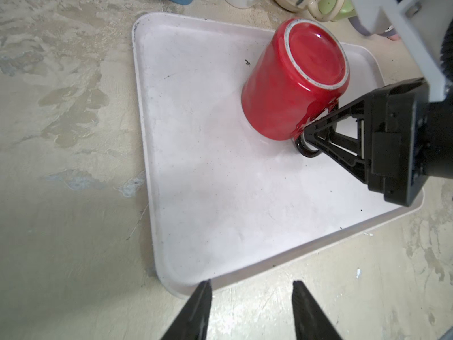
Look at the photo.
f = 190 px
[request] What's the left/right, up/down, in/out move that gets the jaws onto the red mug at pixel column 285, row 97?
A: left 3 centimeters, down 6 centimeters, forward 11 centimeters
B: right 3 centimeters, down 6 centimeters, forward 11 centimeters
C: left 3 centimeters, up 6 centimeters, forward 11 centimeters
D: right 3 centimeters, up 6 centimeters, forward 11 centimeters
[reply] D
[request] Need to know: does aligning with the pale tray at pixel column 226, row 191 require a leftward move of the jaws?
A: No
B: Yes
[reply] B
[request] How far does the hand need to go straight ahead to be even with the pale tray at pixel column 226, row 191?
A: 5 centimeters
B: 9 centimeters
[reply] B
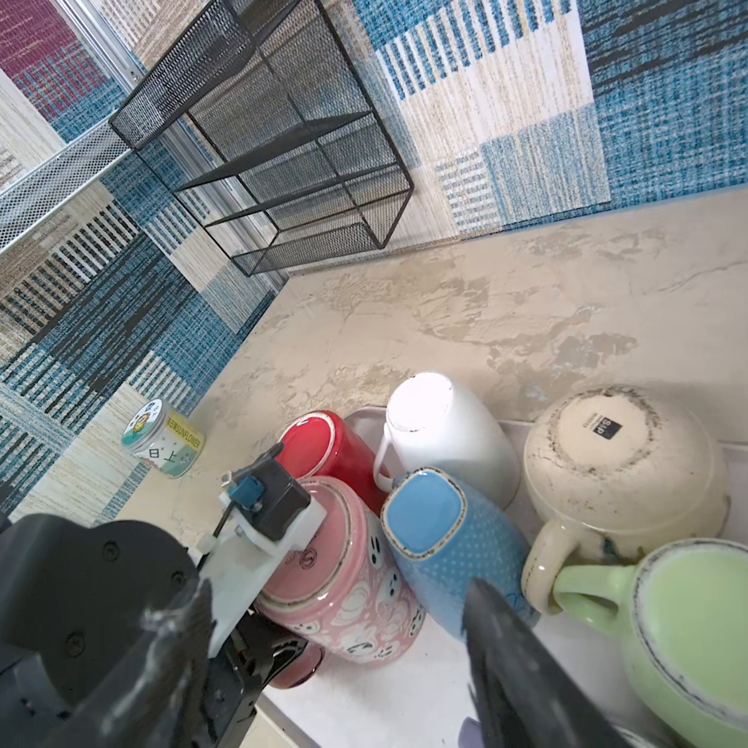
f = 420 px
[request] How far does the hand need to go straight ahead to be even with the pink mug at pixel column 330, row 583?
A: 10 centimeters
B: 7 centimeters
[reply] A
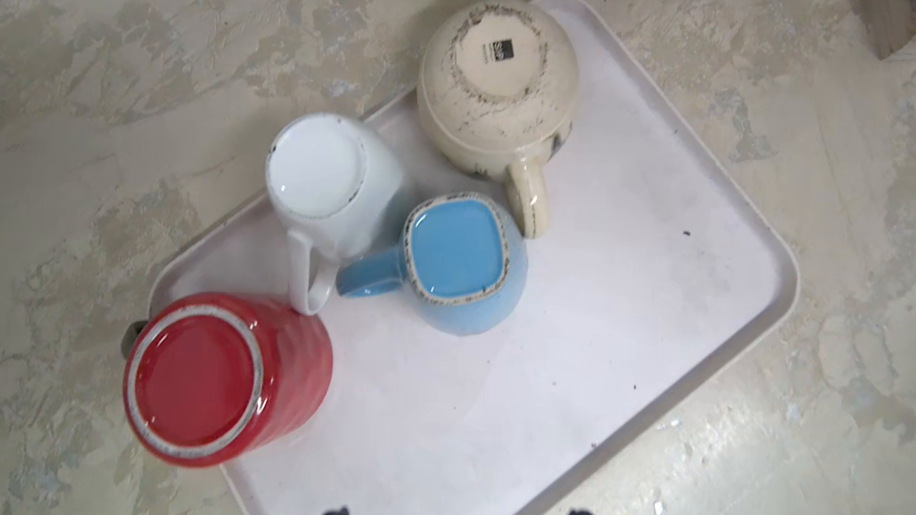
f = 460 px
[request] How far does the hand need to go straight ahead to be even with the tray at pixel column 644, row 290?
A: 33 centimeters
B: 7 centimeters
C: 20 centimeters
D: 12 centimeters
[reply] C
